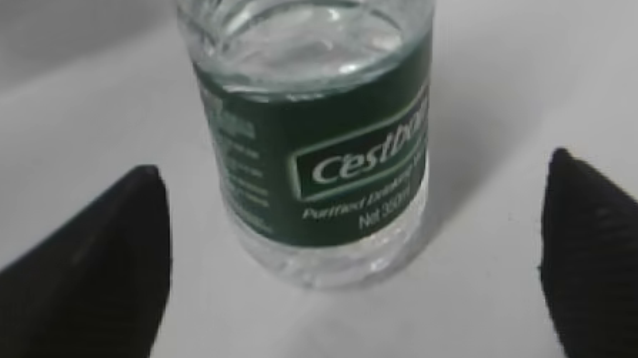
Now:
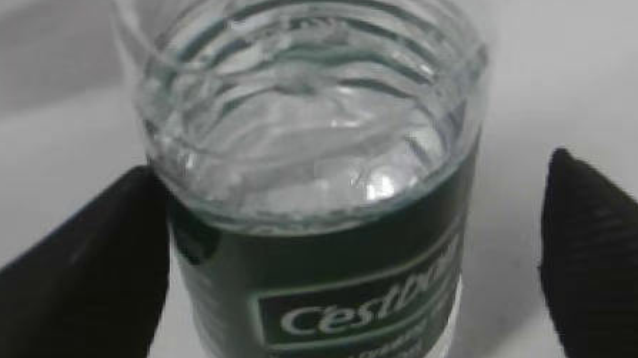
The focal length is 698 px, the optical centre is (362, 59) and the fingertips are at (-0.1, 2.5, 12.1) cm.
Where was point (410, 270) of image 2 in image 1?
[398, 121]
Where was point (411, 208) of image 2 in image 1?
[396, 72]
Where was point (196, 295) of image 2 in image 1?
[238, 174]
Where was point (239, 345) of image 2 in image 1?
[279, 205]
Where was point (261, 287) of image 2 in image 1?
[296, 146]
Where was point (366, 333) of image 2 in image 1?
[373, 175]
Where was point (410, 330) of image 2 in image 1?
[402, 174]
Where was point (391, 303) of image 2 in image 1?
[388, 149]
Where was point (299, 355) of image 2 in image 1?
[326, 203]
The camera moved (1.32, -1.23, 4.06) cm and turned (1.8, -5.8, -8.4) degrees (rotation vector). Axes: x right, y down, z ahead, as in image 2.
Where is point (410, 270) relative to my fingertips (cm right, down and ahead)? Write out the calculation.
Match in image 1: (398, 121)
Lens distortion: small
With the camera's turn undone = (398, 121) rotated by (-1.8, 5.8, 8.4) degrees = (458, 154)
Disparity in y = 154 − 270 = -116 px
Pixels from centre = 154 − 59 = 95 px
Depth = (focal length × move down − pixels from centre × move ahead) / disparity = (698 × (-1.23) − 95 × 4.06) / (-116) = (-858.54 − 385.7) / (-116) = -1244.24 / (-116) = 10.7 cm
Right of the camera = (x − centre x) × depth / focal length = (410 − 362) × 10.7 / 698 = 0.7 cm
Down from the camera = (y − centre y) × depth / focal length = (270 − 59) × 10.7 / 698 = 3.2 cm
From the fingertips = (right, down, depth) − fingertips = (0.7, 3.2, 10.7) − (-0.1, 2.5, 12.1) = (0.8, 0.7, -1.4) cm
Between the fingers? yes
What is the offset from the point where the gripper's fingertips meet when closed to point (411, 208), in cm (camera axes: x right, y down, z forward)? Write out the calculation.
Match in image 1: (396, 72)
Lens distortion: small
With the camera's turn undone = (396, 72) rotated by (-1.8, 5.8, 8.4) degrees = (463, 104)
Disparity in y = 104 − 208 = -104 px
Pixels from centre = 104 − 59 = 45 px
Depth = (focal length × move down − pixels from centre × move ahead) / disparity = (698 × (-1.23) − 45 × 4.06) / (-104) = (-858.54 − 182.7) / (-104) = -1041.24 / (-104) = 10.0 cm
Right of the camera = (x − centre x) × depth / focal length = (411 − 362) × 10.0 / 698 = 0.7 cm
Down from the camera = (y − centre y) × depth / focal length = (208 − 59) × 10.0 / 698 = 2.1 cm
From the fingertips = (right, down, depth) − fingertips = (0.7, 2.1, 10.0) − (-0.1, 2.5, 12.1) = (0.8, -0.4, -2.1) cm
Between the fingers? maybe
